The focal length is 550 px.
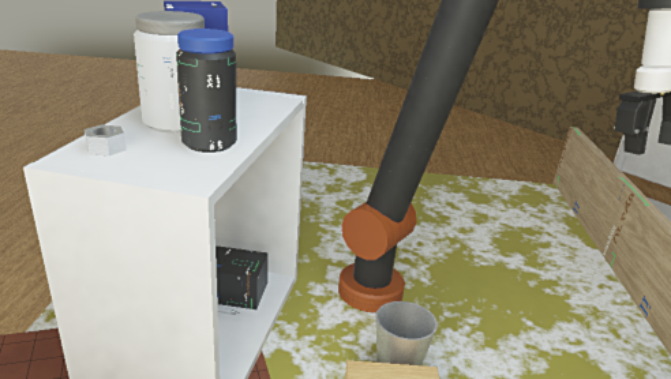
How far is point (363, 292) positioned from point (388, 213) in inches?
5.76

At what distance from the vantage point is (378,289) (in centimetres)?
90.4

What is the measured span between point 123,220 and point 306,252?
0.550 m

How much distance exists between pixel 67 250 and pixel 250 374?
1.034 ft

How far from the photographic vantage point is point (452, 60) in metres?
0.712

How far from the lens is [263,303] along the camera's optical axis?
879 millimetres

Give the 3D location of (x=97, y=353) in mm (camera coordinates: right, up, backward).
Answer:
(-283, -195, -626)

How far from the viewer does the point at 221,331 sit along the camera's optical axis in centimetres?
80.7

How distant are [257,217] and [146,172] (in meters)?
0.383

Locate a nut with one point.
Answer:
(105, 142)

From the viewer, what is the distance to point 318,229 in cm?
114.3

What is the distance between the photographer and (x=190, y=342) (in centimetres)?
58.6

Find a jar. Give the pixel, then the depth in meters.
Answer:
(206, 89), 0.570 meters

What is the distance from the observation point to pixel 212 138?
594 millimetres

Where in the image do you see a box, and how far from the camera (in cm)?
(240, 277), 83.7 cm

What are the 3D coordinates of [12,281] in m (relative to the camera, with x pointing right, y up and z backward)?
(-1.185, -0.337, -1.936)

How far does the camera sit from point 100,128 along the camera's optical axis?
595 mm
